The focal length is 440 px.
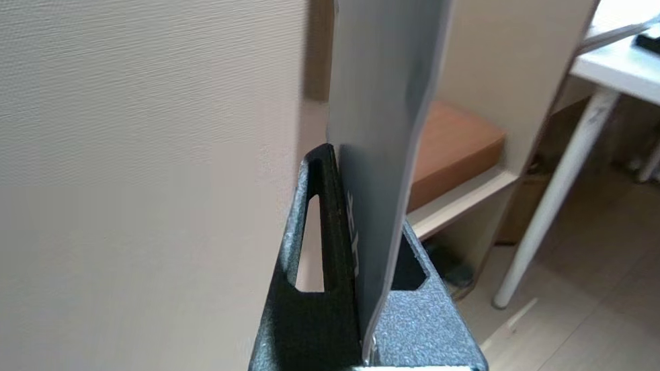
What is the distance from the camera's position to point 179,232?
0.951 ft

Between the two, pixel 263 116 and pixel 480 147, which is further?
pixel 480 147

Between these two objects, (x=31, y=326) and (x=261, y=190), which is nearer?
(x=31, y=326)

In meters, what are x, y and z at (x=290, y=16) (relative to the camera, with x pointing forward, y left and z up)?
(0.263, 0.025, 0.103)

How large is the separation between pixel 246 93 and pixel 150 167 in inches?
2.90

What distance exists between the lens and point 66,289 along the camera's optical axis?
0.817ft

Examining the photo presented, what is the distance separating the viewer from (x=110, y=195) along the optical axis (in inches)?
9.39

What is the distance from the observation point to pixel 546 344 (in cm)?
119.0

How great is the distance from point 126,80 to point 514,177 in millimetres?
979

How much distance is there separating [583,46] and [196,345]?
0.879m

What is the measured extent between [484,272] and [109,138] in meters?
1.305

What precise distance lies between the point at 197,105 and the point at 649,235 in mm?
1791

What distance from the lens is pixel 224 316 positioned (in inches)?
14.76

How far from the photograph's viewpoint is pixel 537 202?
55.12 inches

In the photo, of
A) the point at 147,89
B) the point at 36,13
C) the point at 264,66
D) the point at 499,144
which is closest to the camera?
the point at 36,13

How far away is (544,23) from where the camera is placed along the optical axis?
2.875 ft

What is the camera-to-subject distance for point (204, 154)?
0.272 m

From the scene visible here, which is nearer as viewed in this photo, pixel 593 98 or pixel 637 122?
pixel 593 98

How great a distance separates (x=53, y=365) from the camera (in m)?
0.269

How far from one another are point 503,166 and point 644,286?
72.8 cm

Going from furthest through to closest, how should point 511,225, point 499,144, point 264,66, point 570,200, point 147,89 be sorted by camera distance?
point 570,200 → point 511,225 → point 499,144 → point 264,66 → point 147,89

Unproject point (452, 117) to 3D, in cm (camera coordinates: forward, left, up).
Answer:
(103.3, -27.9, 15.8)

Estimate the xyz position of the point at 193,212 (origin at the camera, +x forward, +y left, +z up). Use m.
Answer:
(0.290, 0.093, -0.018)
